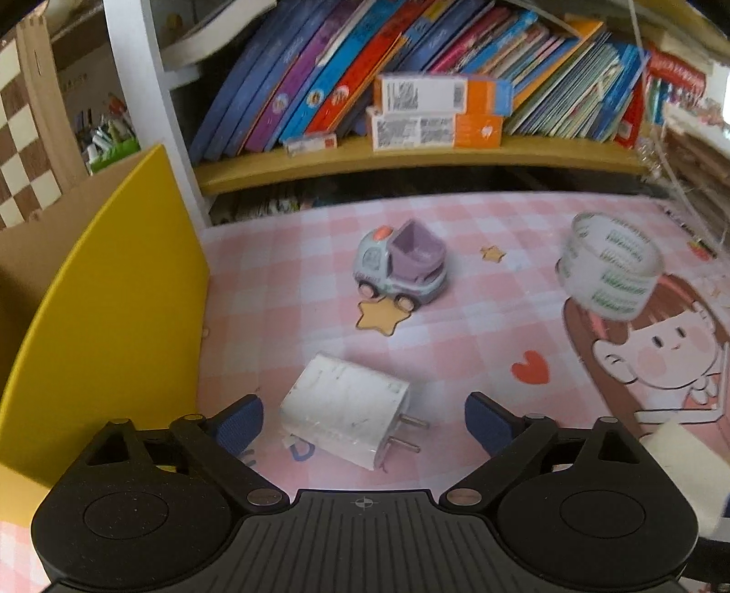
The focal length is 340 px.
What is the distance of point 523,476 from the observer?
0.218 ft

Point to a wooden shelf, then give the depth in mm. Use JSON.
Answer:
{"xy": [411, 158], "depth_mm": 325}

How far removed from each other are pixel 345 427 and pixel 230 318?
133 mm

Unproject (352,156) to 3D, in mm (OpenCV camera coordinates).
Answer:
(-13, -163, 322)

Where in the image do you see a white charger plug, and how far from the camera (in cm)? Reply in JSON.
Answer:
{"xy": [345, 411], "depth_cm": 14.7}

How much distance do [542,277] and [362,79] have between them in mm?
280

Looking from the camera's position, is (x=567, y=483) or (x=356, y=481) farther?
(x=356, y=481)

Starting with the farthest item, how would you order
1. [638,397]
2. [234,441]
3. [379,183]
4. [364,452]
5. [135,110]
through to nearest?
[379,183] → [135,110] → [638,397] → [364,452] → [234,441]

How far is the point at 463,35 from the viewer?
0.919ft

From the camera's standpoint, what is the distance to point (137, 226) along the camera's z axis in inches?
5.62

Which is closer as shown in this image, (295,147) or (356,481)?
(356,481)

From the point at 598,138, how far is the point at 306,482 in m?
0.570

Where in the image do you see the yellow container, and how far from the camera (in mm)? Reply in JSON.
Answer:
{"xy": [105, 292], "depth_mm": 109}

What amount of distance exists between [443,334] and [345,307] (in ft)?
0.224

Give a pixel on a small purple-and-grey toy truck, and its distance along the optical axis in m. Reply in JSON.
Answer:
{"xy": [399, 269], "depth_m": 0.207}

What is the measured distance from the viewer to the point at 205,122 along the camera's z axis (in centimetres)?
31.9

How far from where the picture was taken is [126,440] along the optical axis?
7.3 centimetres

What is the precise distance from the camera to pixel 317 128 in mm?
350

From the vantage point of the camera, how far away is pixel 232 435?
109 millimetres

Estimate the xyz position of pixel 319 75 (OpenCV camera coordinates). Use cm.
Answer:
(-5.1, -26.3, 30.3)

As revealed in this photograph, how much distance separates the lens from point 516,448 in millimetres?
77
